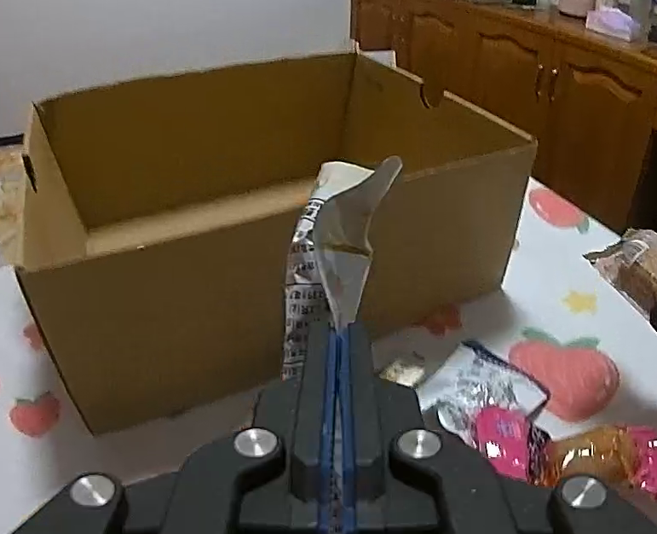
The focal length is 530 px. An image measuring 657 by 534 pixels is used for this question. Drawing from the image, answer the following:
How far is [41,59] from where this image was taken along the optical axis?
1702 mm

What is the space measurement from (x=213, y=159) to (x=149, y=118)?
0.07m

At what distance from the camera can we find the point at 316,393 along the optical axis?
9.9 centimetres

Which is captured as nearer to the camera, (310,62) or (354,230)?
(354,230)

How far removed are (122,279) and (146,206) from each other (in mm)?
252

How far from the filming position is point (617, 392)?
0.30 metres

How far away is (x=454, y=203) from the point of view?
0.980ft

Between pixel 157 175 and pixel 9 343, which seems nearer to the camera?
pixel 9 343

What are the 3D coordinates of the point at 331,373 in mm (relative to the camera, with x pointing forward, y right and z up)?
(107, 1, -22)

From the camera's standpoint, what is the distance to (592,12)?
4.320ft

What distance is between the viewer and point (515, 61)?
1.54 metres

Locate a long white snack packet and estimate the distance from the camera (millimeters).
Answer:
[328,253], 131 millimeters

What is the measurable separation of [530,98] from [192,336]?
5.171 ft

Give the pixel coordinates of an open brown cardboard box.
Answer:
[196, 228]

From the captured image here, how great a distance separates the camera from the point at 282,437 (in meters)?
0.09

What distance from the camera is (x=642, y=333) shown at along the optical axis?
0.34 metres

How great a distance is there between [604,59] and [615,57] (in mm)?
39

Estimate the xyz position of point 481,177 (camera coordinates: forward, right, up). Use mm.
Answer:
(297, 91, 51)

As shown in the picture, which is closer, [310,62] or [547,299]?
[547,299]
